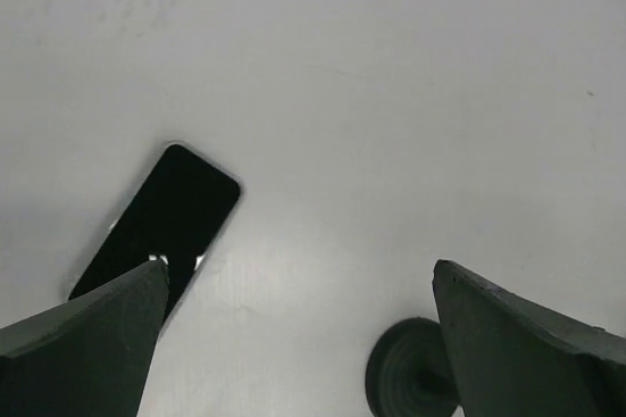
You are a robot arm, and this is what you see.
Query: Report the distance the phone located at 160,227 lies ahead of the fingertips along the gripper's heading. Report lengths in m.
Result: 0.128 meters
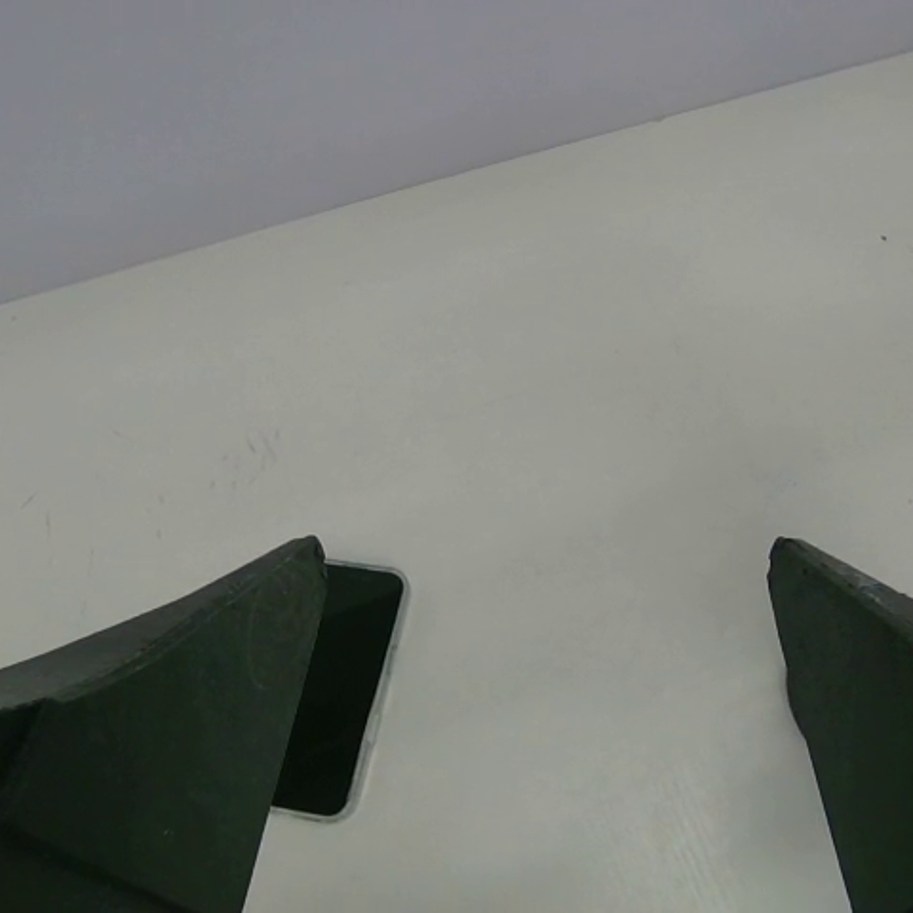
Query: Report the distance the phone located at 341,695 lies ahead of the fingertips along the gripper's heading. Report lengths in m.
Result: 0.094 meters
